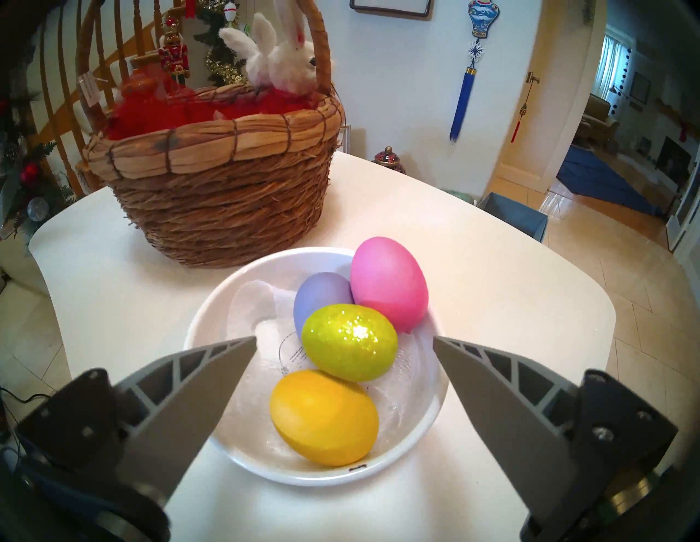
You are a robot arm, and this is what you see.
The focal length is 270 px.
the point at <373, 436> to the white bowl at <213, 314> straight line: 10.7 centimetres
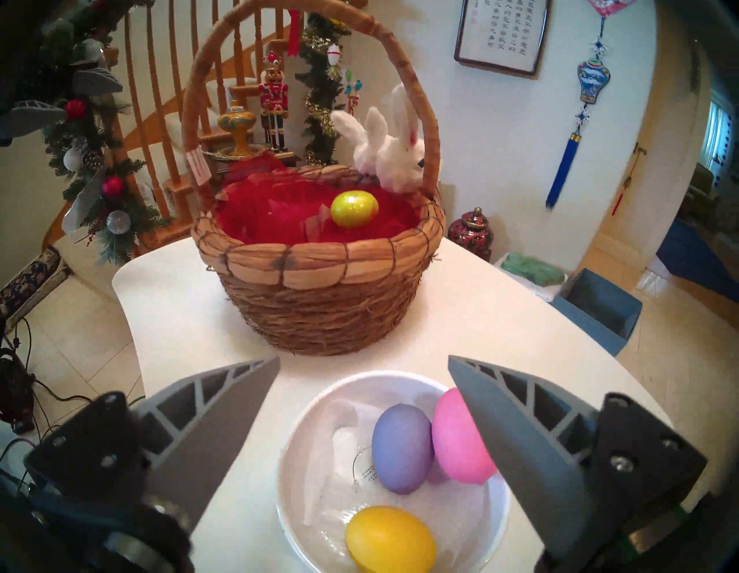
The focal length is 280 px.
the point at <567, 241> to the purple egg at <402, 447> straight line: 142.0 centimetres
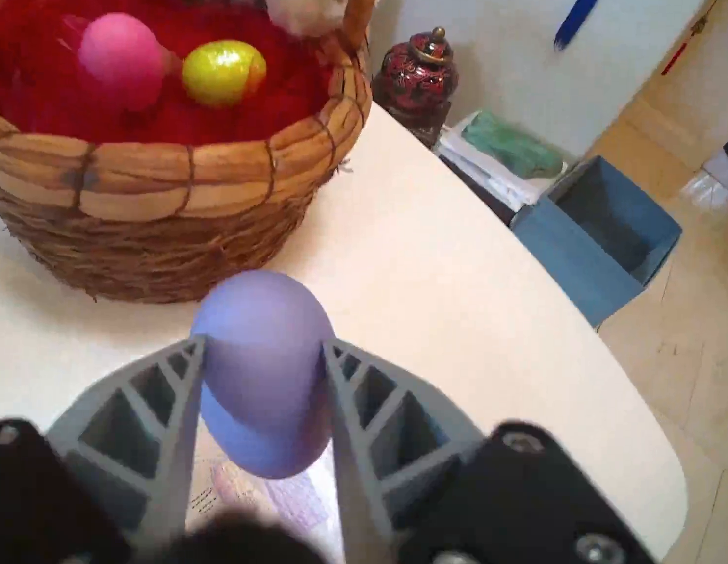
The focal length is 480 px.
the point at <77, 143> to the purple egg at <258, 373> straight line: 12.6 centimetres
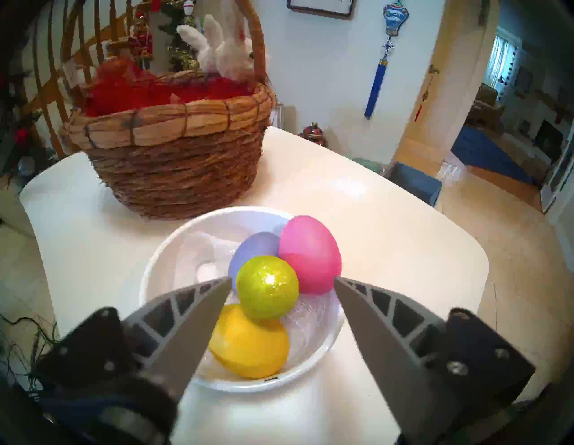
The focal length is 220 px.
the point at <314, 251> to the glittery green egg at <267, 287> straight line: 3.9 centimetres
